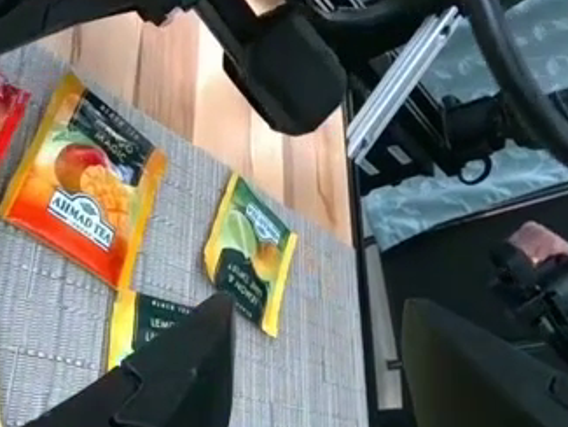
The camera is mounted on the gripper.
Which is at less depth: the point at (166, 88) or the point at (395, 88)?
the point at (166, 88)
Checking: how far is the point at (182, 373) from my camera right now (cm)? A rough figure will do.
about 7 cm
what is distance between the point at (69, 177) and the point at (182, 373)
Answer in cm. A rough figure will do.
about 18 cm
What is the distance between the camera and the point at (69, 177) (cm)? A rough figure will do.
about 23 cm
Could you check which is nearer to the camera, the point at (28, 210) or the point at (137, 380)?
the point at (137, 380)
